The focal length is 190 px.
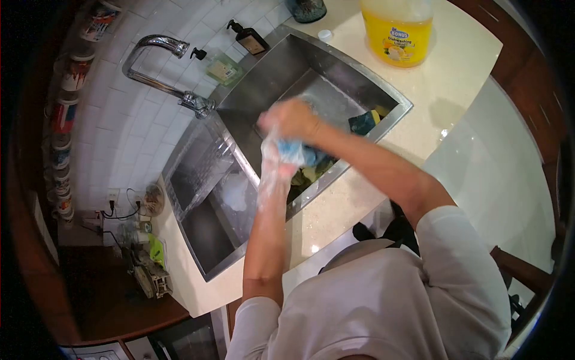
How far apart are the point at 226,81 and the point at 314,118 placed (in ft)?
1.29

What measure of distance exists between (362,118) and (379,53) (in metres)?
0.21

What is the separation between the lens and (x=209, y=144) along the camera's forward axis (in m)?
0.63

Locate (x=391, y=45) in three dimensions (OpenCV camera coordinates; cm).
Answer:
(20.2, -27.1, 25.1)

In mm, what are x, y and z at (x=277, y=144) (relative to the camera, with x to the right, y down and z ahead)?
(-24, -71, 352)

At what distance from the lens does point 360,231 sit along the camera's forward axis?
3.839ft

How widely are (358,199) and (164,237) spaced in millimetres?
795

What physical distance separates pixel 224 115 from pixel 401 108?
756mm

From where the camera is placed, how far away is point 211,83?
0.55 m

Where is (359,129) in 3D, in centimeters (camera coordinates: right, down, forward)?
(20.4, -15.3, 50.6)

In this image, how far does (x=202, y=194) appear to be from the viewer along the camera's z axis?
55.0 cm

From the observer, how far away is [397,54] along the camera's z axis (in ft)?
0.89

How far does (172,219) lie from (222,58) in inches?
24.46

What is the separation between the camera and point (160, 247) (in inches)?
26.18

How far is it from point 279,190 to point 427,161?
12.19 inches

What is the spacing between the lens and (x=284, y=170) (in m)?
0.35

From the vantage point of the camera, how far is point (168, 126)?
0.56 m

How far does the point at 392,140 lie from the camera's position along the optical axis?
12.90 inches
